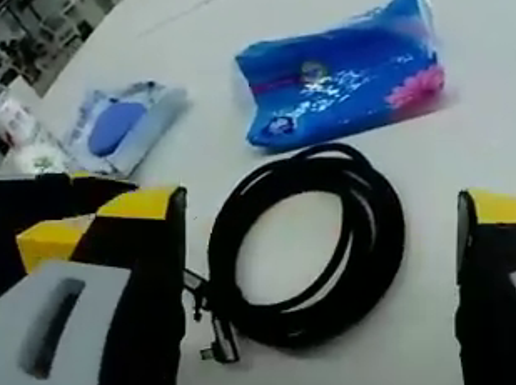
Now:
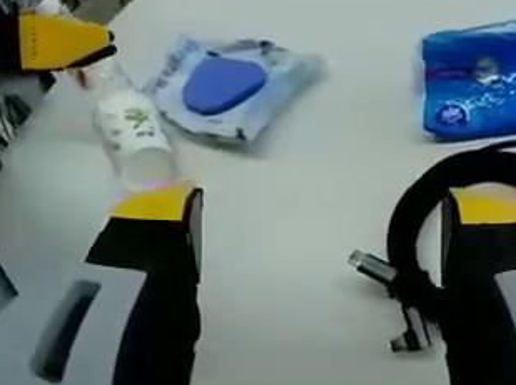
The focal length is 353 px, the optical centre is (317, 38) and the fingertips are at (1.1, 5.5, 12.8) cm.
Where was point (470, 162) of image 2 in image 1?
[288, 172]
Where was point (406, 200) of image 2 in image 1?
[222, 218]
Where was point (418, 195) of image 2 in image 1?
[236, 210]
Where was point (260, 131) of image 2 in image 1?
[136, 164]
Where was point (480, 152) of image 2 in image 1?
[288, 161]
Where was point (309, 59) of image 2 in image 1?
[175, 91]
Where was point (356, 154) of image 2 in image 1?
[200, 175]
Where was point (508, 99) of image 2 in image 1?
[336, 100]
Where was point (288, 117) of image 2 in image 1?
[156, 149]
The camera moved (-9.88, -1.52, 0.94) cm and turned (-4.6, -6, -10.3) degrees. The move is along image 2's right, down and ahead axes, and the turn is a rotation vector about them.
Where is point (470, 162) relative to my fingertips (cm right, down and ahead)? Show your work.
Match in image 1: (288, 172)
Lens distortion: too large to triangulate
Estimated depth ≈ 18.1 cm
Right of the camera ≈ 8.8 cm
Down from the camera ≈ 7.2 cm
From the fingertips = (right, down, depth) - fingertips = (8.8, 7.2, 18.1) - (1.1, 5.5, 12.8) = (7.7, 1.7, 5.3) cm
Between the fingers? no
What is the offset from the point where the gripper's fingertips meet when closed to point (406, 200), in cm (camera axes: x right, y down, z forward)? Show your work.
Match in image 1: (222, 218)
Lens distortion: too large to triangulate
Estimated depth ≈ 18.2 cm
Right of the camera ≈ 5.1 cm
Down from the camera ≈ 9.3 cm
From the fingertips = (right, down, depth) - fingertips = (5.1, 9.3, 18.2) - (1.1, 5.5, 12.8) = (4.0, 3.8, 5.4) cm
Between the fingers? no
